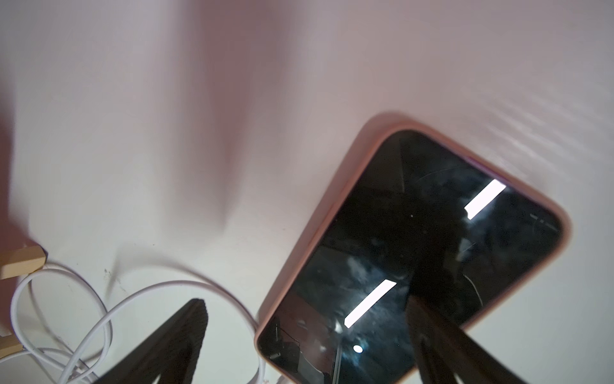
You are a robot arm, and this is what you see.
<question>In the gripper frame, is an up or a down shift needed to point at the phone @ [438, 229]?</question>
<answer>Go up.</answer>
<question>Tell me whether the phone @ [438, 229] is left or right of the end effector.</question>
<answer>My answer: right.</answer>
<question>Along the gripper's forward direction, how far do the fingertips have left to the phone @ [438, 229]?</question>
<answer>0.3 in forward.</answer>
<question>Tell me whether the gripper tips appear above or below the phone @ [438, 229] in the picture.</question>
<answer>In the picture, the gripper tips are below the phone @ [438, 229].</answer>
